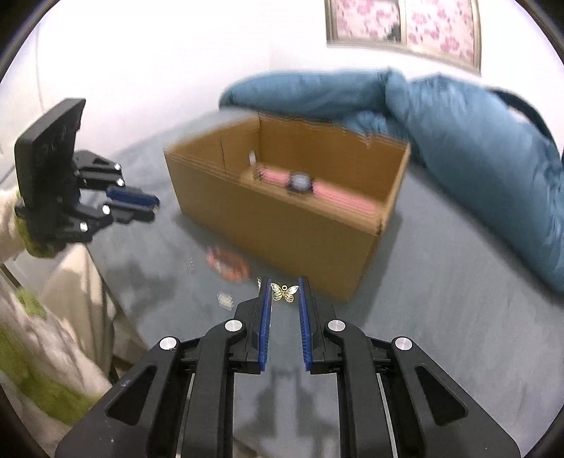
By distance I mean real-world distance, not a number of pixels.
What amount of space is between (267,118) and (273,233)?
0.285 meters

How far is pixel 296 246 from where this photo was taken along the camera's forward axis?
0.684 ft

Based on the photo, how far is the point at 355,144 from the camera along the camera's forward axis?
0.326m

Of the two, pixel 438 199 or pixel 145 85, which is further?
pixel 145 85

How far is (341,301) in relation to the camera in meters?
0.228

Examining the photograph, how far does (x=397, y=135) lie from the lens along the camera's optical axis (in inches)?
21.23

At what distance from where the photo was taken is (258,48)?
4.742 ft

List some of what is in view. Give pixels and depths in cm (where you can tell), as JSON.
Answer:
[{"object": "box", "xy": [282, 226], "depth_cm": 20.1}, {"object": "gold butterfly charm", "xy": [284, 292]}, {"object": "blurred bead bracelet", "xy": [227, 266]}, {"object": "clear charm", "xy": [226, 300]}]

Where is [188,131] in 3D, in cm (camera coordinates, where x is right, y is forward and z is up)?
(-39.3, 70.9, 38.2)

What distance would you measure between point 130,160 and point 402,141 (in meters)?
0.857

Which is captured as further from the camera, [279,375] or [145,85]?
[145,85]

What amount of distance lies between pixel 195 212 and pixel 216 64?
164.1 cm

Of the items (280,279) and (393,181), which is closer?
(280,279)

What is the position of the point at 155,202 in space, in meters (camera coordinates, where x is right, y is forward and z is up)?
(-0.135, 0.188, 0.029)

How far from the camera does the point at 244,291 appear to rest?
23.8cm

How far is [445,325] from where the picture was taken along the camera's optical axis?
0.621 ft

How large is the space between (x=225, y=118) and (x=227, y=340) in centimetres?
92.4

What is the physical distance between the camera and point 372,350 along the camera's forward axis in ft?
0.237
